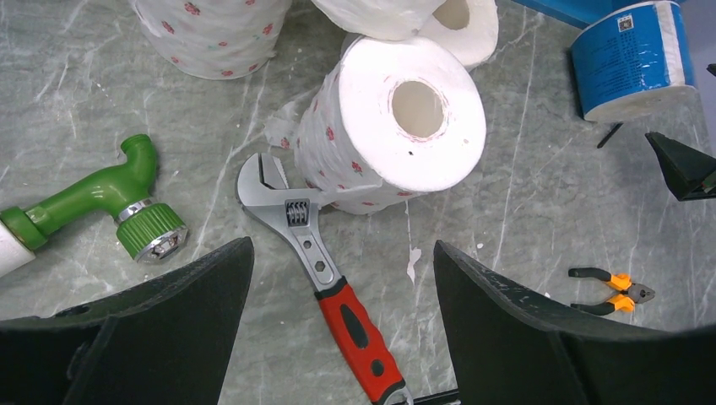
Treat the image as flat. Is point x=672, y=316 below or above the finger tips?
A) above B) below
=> B
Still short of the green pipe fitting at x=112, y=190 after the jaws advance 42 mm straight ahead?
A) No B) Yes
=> B
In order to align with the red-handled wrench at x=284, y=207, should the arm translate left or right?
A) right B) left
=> B
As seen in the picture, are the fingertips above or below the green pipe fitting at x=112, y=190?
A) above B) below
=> B
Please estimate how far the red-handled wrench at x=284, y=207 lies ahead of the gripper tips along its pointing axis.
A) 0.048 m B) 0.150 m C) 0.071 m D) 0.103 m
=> D
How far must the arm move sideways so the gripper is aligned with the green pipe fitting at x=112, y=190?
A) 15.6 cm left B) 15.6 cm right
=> A
